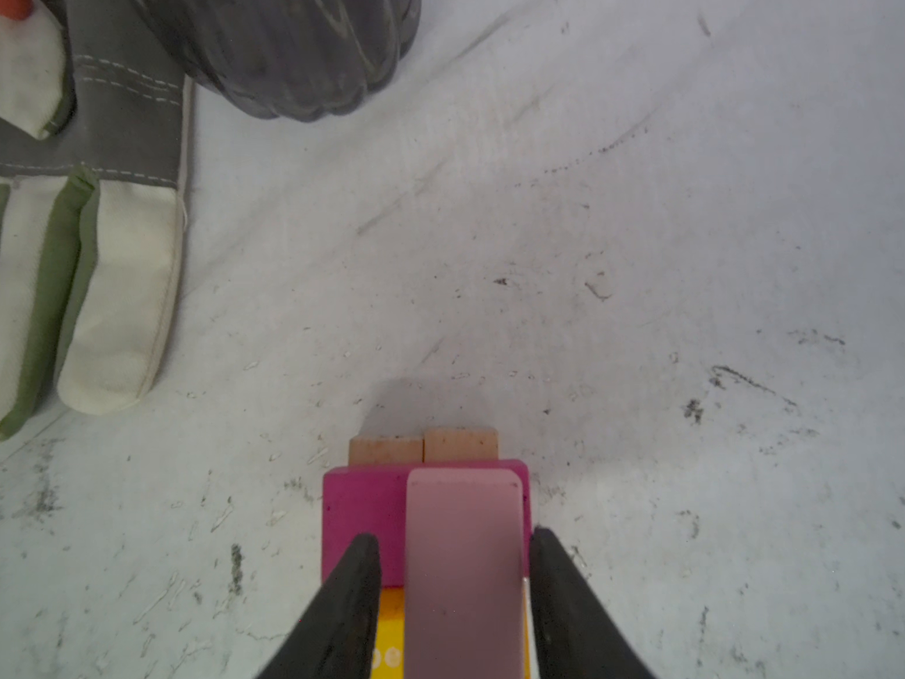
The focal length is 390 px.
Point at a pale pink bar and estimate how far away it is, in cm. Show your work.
Pixel: (463, 639)
Edges: (405, 577), (522, 577)
Apparent size = 522 - 405 = 117 px
Physical size ≈ 2.9 cm
Depth = focal length × physical size / apparent size = 390 × 2.9 / 117 = 9.7 cm
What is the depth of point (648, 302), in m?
0.153
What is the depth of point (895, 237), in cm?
15.8
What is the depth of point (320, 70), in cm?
14.0
